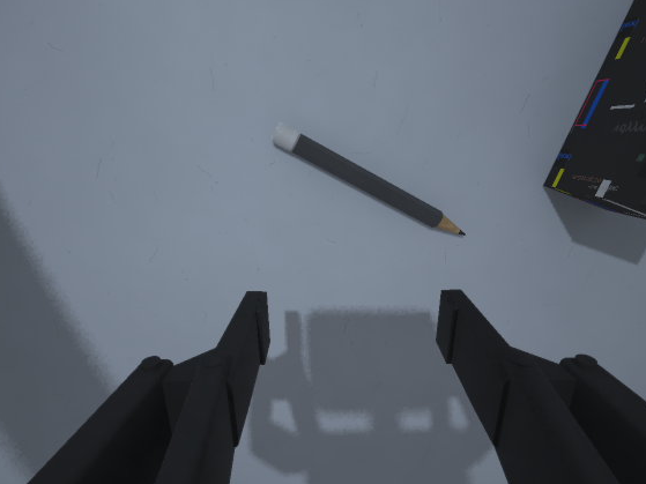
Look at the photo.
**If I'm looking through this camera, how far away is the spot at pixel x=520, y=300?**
Around 23.7 cm

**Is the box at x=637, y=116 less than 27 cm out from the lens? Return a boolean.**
True

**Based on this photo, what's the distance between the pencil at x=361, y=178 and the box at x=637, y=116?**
Around 12.3 cm

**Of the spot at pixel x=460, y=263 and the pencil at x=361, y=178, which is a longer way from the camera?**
The spot at pixel x=460, y=263

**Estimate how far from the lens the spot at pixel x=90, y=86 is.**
Around 17.8 cm

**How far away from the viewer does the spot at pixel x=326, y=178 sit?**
Around 20.2 cm

